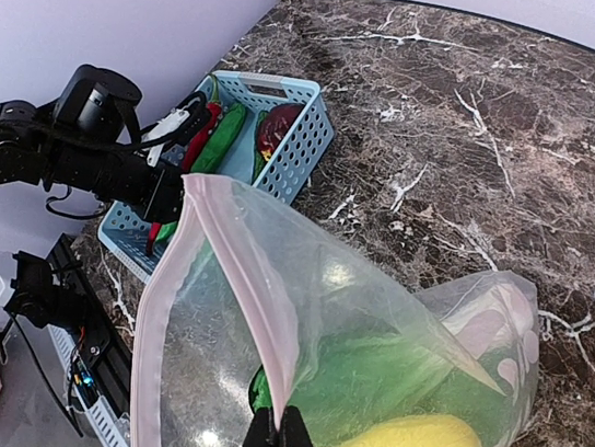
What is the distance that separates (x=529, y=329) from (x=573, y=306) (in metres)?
0.081

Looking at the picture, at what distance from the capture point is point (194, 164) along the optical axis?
1.719 feet

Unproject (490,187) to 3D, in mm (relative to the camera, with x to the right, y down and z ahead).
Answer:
(208, -39, 366)

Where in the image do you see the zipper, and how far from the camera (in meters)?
[248,276], 0.098 meters

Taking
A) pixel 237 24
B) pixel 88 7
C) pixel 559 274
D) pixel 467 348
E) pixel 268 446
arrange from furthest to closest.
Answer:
pixel 237 24
pixel 88 7
pixel 559 274
pixel 467 348
pixel 268 446

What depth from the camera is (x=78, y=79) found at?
284mm

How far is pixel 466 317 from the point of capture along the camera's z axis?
27.7cm

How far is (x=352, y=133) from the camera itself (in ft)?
1.549

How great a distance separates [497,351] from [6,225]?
77.8cm

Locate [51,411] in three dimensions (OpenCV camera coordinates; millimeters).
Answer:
(-396, 305, 464)

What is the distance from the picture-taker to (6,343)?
1.945ft

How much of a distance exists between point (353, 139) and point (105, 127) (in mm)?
294

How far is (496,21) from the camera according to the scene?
1.517 feet

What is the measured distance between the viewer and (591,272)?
285mm

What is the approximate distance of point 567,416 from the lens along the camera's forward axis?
24.2 cm

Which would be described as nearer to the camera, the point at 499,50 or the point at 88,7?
the point at 499,50

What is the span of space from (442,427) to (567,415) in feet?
0.539

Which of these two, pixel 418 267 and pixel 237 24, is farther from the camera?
pixel 237 24
